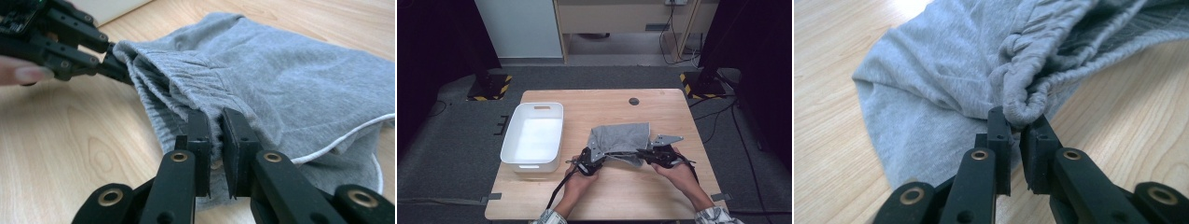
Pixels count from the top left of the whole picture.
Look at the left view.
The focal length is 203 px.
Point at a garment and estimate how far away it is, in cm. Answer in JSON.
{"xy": [289, 75], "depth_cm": 19.0}
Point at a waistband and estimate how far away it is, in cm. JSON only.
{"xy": [205, 99], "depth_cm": 11.9}
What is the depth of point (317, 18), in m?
0.27
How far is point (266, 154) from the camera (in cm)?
7.3
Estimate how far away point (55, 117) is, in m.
0.22
